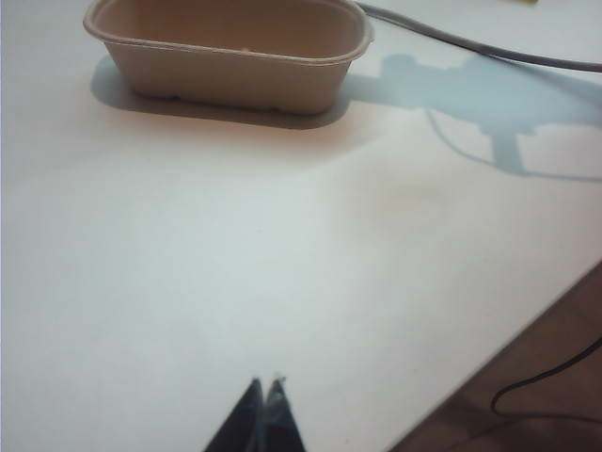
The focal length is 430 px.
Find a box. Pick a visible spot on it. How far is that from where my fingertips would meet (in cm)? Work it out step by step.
Where the fingertips would meet: pixel (267, 398), depth ≈ 9.5 cm
Box: pixel (229, 54), depth ≈ 26.2 cm
Ahead = object depth - fingertip depth = 26.2 - 9.5 = 16.7 cm
Right of the fingertips ≈ -3.9 cm
Down from the fingertips ≈ -14.4 cm
Total distance = √(ahead² + right² + down²) = √(16.7² + (-3.9)² + (-14.4)²) = 22.4 cm
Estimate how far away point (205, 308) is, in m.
0.197
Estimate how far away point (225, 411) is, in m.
0.167
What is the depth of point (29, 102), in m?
0.292
